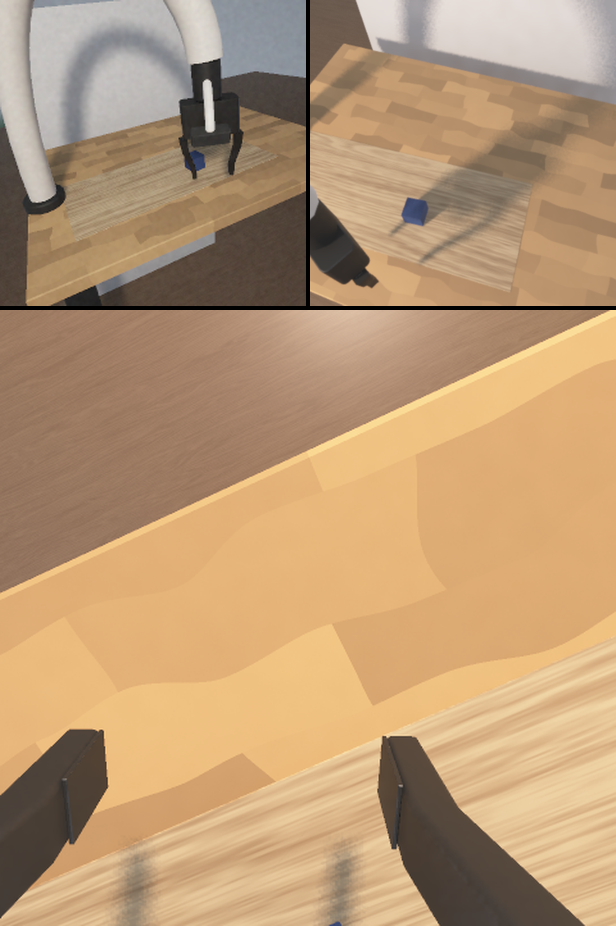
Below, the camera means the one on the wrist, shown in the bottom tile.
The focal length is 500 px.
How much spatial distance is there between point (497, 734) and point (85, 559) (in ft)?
0.48

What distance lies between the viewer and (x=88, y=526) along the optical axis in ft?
3.58

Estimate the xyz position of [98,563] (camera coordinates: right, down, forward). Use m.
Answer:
(-0.066, -0.017, 0.158)

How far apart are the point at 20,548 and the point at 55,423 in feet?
0.93

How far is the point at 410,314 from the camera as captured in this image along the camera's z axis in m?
0.97

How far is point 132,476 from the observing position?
106.1 centimetres

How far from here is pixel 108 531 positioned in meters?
1.09

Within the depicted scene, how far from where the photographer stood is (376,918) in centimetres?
19.2

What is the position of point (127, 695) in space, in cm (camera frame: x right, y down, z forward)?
(-6.1, 2.6, 17.0)

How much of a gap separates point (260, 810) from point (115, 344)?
107.8cm

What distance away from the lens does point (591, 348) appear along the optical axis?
13.8 centimetres

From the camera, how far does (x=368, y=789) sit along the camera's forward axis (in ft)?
0.58

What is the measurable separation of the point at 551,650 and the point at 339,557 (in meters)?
0.07

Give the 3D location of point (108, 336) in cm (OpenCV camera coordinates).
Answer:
(-39.3, -55.5, 98.8)

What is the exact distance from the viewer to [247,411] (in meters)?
1.02

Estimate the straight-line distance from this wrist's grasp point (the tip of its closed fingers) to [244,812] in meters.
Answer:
0.07

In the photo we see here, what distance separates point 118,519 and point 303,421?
44.6cm

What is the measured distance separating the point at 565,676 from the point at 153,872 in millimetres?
163

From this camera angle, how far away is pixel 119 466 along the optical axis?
1.06m

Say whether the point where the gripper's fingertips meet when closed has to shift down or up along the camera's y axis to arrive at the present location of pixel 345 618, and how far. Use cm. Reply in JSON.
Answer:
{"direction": "up", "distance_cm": 3.3}
